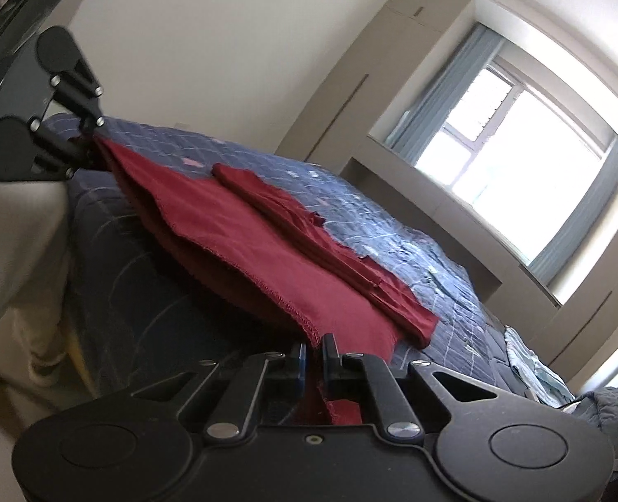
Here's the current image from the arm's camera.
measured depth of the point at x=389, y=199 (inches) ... 86.7
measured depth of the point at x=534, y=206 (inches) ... 81.5
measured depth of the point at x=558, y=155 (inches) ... 76.4
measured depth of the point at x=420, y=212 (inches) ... 82.7
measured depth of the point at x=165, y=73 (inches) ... 46.4
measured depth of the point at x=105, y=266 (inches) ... 10.4
